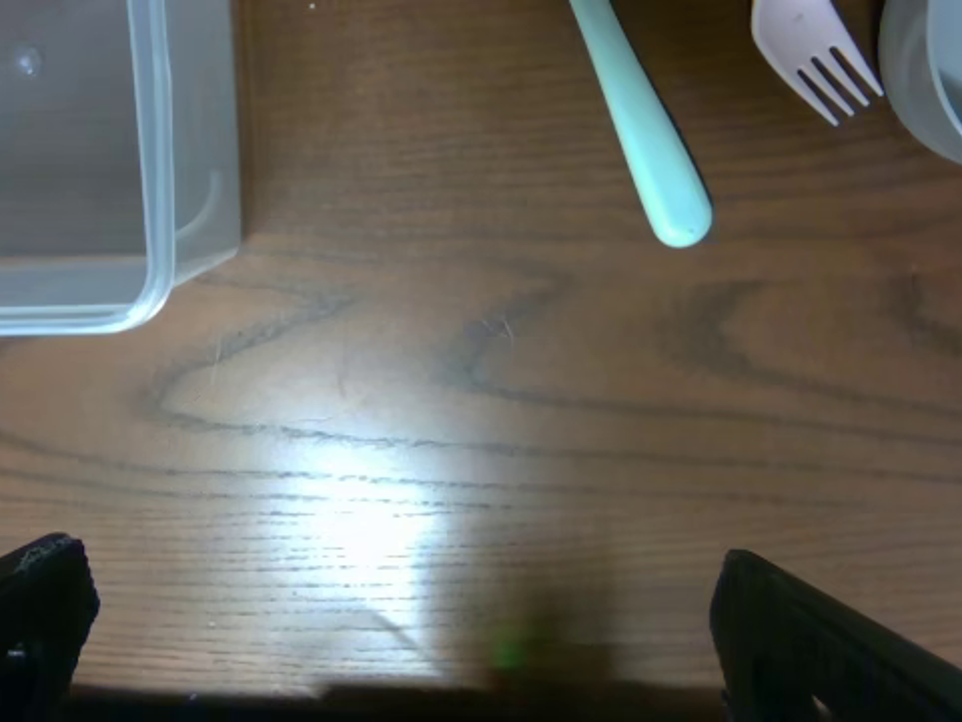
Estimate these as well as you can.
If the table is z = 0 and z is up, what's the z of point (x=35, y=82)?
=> It's 0 mm up.
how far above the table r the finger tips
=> The drop is 180 mm.
